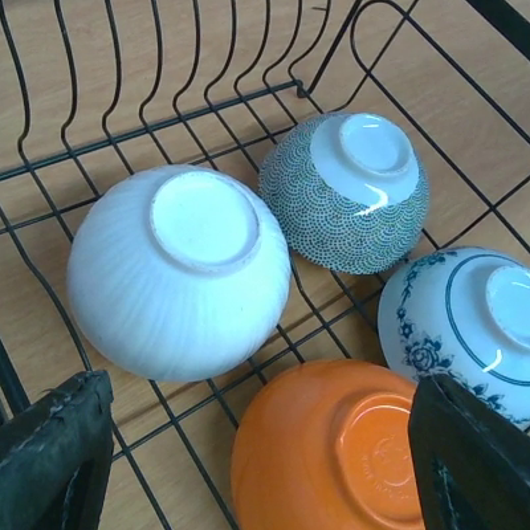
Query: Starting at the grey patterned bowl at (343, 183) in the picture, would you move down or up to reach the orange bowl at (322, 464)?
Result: down
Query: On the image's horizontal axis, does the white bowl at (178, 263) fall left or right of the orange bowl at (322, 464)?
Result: left
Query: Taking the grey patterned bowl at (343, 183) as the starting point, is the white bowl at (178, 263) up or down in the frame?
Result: down
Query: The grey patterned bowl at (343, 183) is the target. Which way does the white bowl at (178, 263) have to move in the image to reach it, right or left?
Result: right
